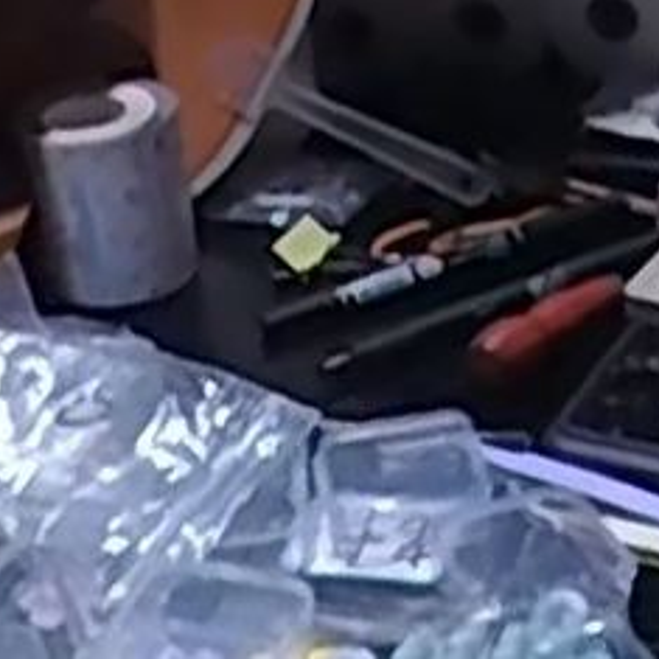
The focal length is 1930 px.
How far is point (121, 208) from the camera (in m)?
0.647
